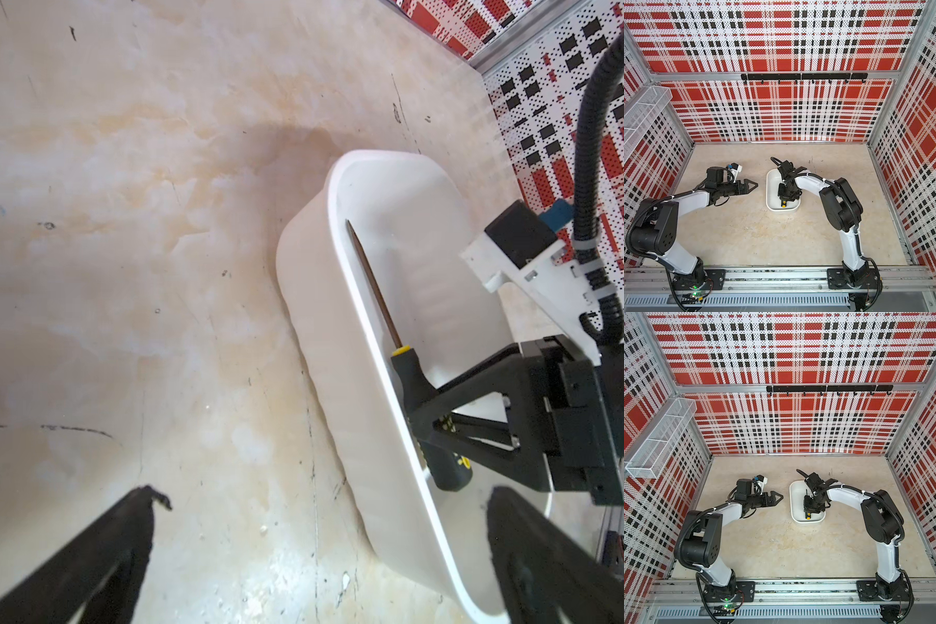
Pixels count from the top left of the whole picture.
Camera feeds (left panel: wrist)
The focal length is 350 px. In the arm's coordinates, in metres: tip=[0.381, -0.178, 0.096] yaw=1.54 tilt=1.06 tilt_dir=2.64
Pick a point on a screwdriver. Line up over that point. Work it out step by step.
Screwdriver: pixel (409, 378)
Spot straight below the gripper: (191, 494)
Offset right in the image ≈ 0.129 m
Offset up in the image ≈ 0.062 m
Image right, in the arm's axes = (cos(yaw), sin(yaw)) = (cos(1.54), sin(1.54)) = (0.031, 1.000)
Image up, in the arm's axes = (-sin(yaw), cos(yaw)) = (-1.000, 0.031)
Move = offset right * image right + offset up * image up = 0.129 * (0.031, 1.000) + 0.062 * (-1.000, 0.031) = (-0.058, 0.131) m
Goal = tip + move = (0.381, -0.178) + (-0.058, 0.131) = (0.323, -0.047) m
Distance to move = sqrt((-0.058)^2 + 0.131^2) = 0.143 m
Lined up already (within 0.02 m)? 0.143 >= 0.02, so no
